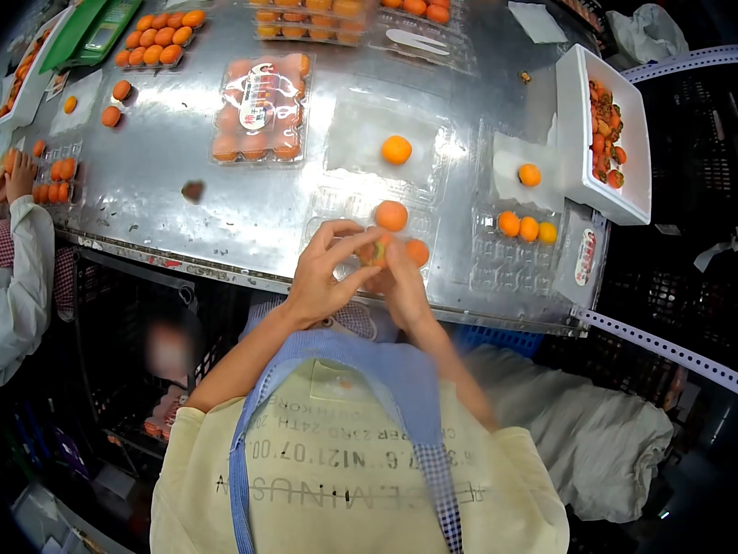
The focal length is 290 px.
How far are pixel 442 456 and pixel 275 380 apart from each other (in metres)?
0.15

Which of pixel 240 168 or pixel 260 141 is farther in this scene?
pixel 240 168

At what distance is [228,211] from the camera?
0.44 meters

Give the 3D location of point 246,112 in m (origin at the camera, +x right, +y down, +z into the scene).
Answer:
(-0.202, -0.269, 0.380)

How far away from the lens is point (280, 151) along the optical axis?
0.41 metres

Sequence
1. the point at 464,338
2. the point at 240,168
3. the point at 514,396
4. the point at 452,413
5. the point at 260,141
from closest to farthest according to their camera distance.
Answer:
the point at 452,413 → the point at 260,141 → the point at 240,168 → the point at 514,396 → the point at 464,338

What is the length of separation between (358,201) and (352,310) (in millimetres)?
189

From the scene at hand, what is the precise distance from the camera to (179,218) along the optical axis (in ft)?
1.39

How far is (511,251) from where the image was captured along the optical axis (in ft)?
1.70

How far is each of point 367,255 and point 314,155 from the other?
0.24 m

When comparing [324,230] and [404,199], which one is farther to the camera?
[404,199]

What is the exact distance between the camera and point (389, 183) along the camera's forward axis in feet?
1.57

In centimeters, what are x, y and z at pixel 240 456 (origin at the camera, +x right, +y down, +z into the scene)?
(-10.1, 14.1, 17.4)

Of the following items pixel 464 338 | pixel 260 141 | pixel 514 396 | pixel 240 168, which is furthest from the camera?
pixel 464 338

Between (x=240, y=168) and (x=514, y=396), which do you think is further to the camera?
(x=514, y=396)

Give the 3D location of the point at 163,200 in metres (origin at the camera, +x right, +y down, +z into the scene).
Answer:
(-0.384, -0.142, 0.415)

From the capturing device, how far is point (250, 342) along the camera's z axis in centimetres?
31.9

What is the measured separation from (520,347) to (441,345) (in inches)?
49.77

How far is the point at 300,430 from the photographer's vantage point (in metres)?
0.19

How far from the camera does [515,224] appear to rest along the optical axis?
19.29 inches

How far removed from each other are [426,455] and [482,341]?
50.03 inches

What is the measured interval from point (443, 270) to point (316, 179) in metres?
0.28

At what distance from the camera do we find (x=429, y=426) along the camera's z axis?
0.21 metres
